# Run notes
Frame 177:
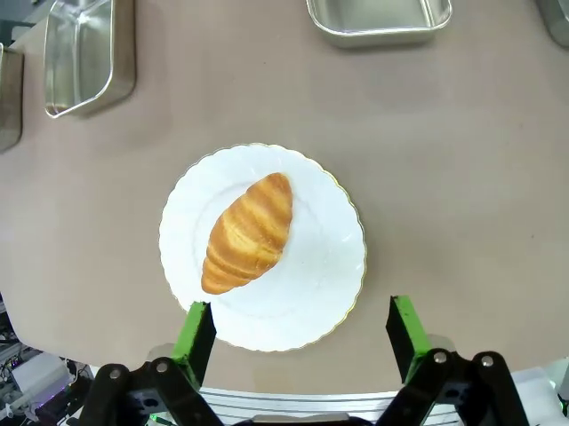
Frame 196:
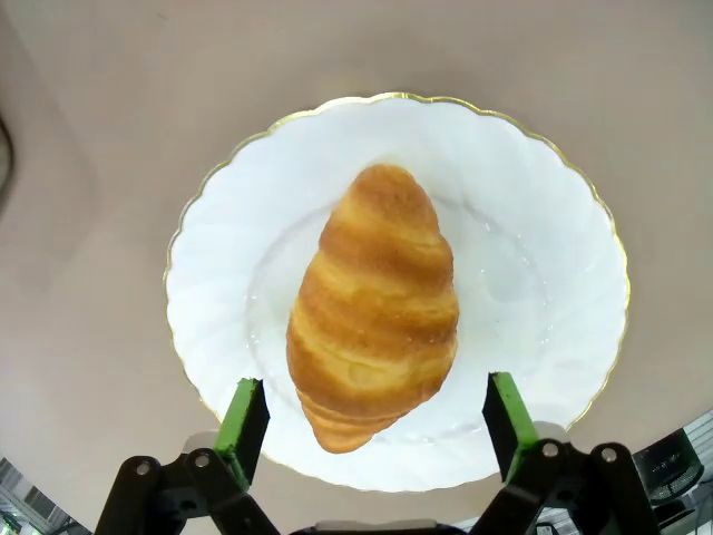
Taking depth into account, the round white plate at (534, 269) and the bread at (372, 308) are 75 mm apart.
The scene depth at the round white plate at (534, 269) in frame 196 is 158 mm.
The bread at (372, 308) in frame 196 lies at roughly 134 mm from the camera.
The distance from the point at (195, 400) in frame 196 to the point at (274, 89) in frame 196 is 188 mm.
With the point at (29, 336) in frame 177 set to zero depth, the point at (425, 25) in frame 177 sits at -222 mm.
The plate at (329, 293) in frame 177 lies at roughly 317 mm from the camera.
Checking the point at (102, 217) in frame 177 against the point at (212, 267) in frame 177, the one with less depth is the point at (212, 267) in frame 177.
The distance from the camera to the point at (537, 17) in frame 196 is 120 mm.
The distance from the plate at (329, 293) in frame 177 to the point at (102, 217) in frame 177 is 299 mm.
